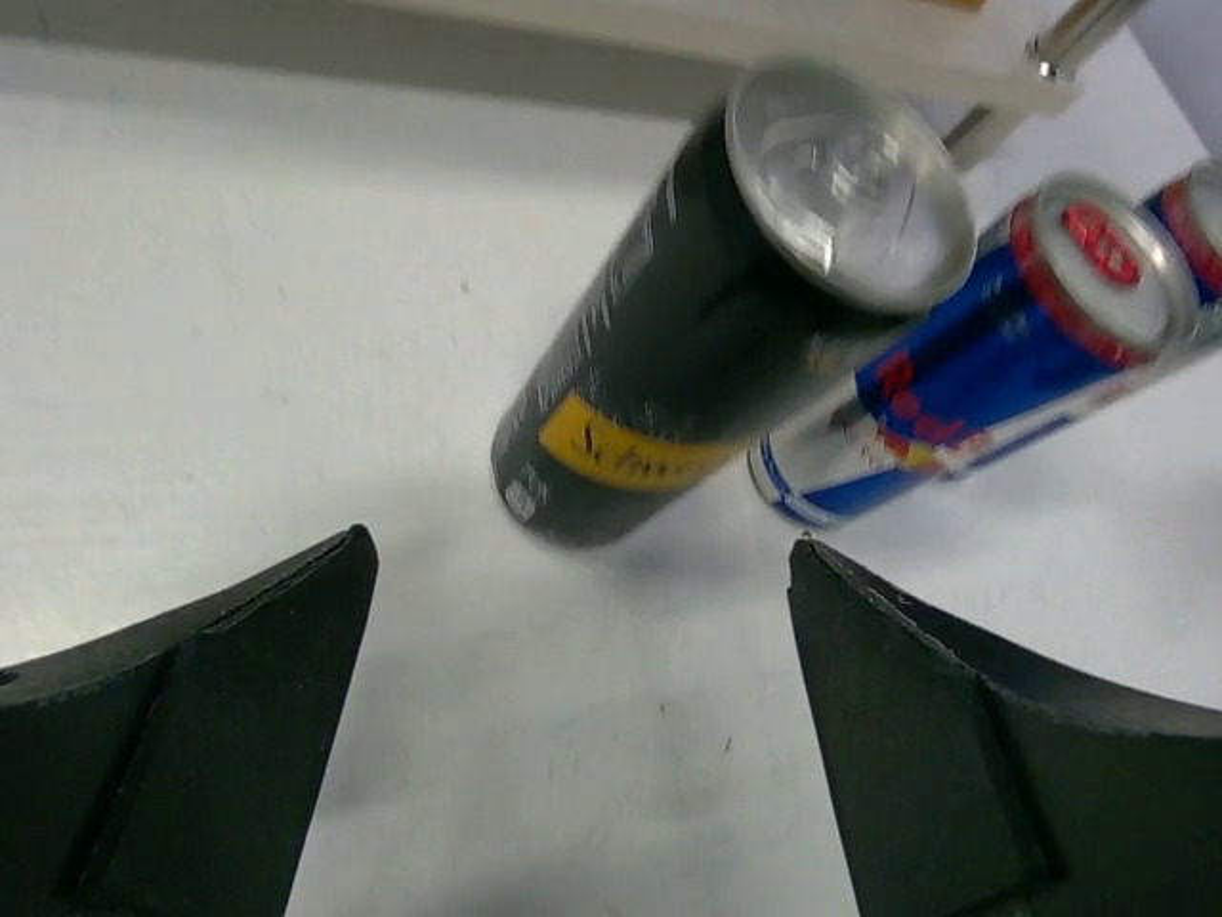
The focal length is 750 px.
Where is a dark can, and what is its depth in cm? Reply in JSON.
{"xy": [804, 224], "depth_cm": 12.1}
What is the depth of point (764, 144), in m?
0.126
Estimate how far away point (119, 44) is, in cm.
25.6
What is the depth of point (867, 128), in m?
0.140
